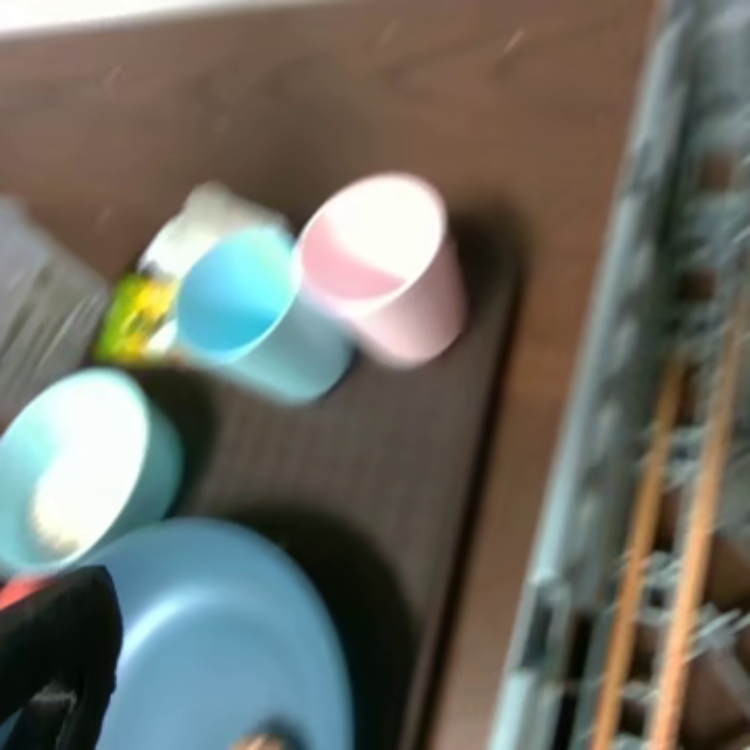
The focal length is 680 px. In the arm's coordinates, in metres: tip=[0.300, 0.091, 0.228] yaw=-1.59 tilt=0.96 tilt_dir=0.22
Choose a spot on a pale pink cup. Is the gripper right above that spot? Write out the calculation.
Pale pink cup: pixel (378, 257)
Spot straight below the gripper: (622, 693)
Offset right in the picture ≈ -0.103 m
Offset up in the picture ≈ 0.214 m
Picture right, in the arm's axes = (cos(yaw), sin(yaw)) = (cos(-1.59), sin(-1.59)) = (-0.019, -1.000)
Picture up, in the arm's axes = (-sin(yaw), cos(yaw)) = (1.000, -0.019)
Move = offset right × picture right + offset up × picture up = -0.103 × (-0.019, -1.000) + 0.214 × (1.000, -0.019) = (0.216, 0.099) m
New position = tip + move = (0.300, 0.091) + (0.216, 0.099) = (0.516, 0.190) m
Length of the move = √(0.216² + 0.099²) = 0.238 m
Lined up (within 0.02 m)? 0.238 ≥ 0.02, so no
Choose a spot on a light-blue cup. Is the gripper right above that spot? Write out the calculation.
Light-blue cup: pixel (271, 361)
Spot straight below the gripper: (622, 693)
Offset right in the picture ≈ -0.154 m
Offset up in the picture ≈ 0.153 m
Picture right, in the arm's axes = (cos(yaw), sin(yaw)) = (cos(-1.59), sin(-1.59)) = (-0.019, -1.000)
Picture up, in the arm's axes = (-sin(yaw), cos(yaw)) = (1.000, -0.019)
Move = offset right × picture right + offset up × picture up = -0.154 × (-0.019, -1.000) + 0.153 × (1.000, -0.019) = (0.156, 0.151) m
New position = tip + move = (0.300, 0.091) + (0.156, 0.151) = (0.456, 0.242) m
Length of the move = √(0.156² + 0.151²) = 0.217 m
Lined up (within 0.02 m)? 0.217 ≥ 0.02, so no
